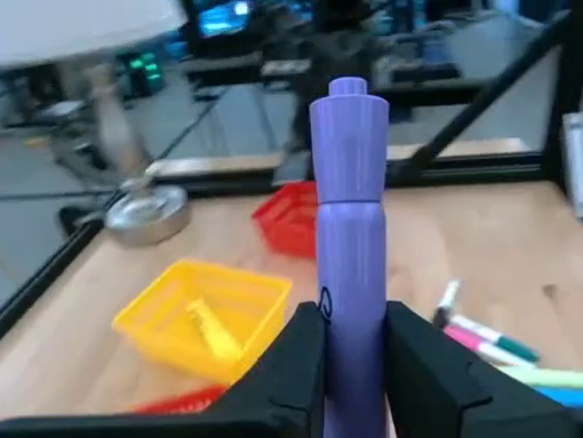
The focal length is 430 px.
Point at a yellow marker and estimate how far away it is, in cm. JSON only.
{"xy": [196, 306], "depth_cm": 51.3}
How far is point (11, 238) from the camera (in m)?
2.576
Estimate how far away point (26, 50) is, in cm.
45.4
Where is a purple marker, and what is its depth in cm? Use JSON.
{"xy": [351, 112], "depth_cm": 9.3}
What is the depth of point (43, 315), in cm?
55.0
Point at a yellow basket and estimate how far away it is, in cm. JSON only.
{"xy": [244, 297], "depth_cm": 48.7}
